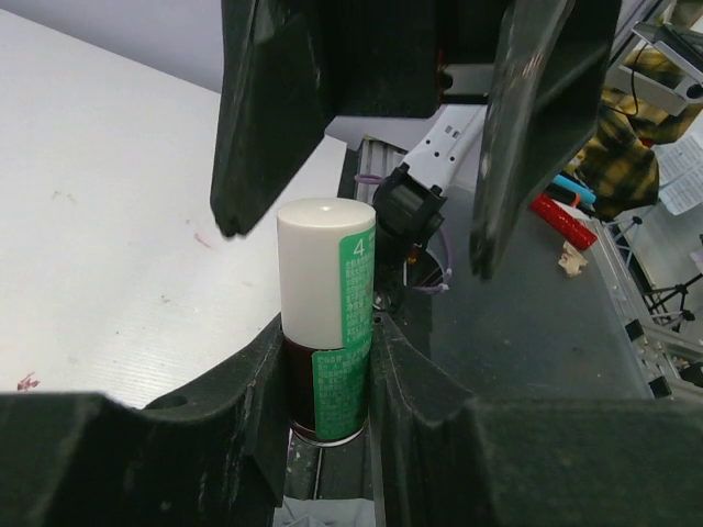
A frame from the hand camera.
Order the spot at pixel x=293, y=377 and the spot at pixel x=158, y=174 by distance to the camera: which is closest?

the spot at pixel x=293, y=377

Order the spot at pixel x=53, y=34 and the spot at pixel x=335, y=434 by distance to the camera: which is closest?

the spot at pixel x=335, y=434

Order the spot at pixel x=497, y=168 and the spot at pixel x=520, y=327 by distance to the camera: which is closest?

the spot at pixel x=497, y=168

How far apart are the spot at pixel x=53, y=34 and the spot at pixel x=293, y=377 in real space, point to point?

851 mm

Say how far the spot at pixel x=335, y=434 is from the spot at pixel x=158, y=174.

559 mm

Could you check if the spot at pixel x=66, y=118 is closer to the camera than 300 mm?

no

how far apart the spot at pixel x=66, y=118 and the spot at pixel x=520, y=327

709 mm

